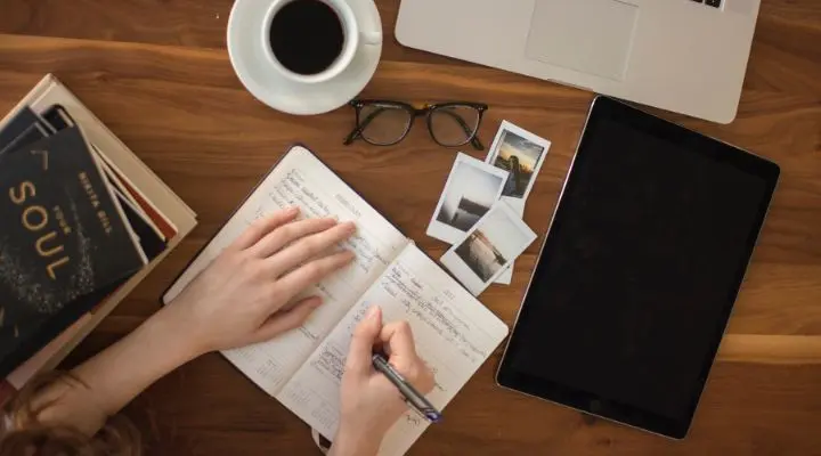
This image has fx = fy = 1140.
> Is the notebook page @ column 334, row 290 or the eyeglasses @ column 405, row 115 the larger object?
the notebook page
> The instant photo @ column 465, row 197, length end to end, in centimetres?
about 9.3 cm
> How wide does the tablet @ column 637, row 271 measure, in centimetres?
about 20.7 cm
